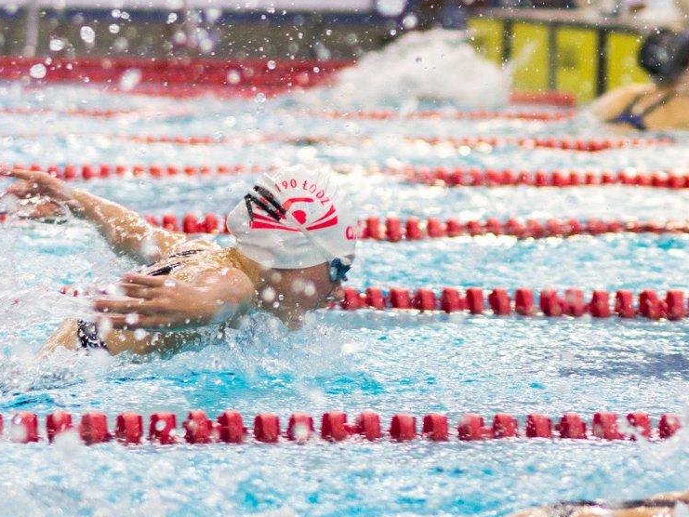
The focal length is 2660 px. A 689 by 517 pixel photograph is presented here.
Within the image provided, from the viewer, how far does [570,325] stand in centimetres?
742

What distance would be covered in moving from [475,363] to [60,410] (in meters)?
1.33

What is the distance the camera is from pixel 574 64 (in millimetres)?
22273

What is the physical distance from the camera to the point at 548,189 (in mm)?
11961

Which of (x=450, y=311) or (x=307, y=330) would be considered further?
(x=450, y=311)

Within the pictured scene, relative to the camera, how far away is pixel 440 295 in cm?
796

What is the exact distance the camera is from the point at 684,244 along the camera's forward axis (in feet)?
31.7

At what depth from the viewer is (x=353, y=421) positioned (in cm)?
548

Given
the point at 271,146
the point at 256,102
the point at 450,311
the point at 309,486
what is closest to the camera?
the point at 309,486

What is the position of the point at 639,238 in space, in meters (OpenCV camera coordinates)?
(1.08, -0.07, 9.78)

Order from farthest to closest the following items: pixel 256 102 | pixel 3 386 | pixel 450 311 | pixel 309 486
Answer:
pixel 256 102
pixel 450 311
pixel 3 386
pixel 309 486

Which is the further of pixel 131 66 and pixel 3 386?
pixel 131 66

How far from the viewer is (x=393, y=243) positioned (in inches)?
380

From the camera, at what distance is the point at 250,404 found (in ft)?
18.9

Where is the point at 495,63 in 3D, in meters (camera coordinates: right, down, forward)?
(1.47, -1.90, 25.94)

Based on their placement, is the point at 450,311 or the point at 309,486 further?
the point at 450,311

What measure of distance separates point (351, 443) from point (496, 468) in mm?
347

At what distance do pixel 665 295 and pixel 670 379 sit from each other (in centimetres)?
157

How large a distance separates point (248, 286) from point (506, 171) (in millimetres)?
6898

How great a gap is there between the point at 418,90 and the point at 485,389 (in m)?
15.1

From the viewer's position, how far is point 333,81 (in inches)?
908

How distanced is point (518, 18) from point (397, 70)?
3444 mm

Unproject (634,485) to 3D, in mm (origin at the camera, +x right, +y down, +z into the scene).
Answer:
(527, 413, 4837)
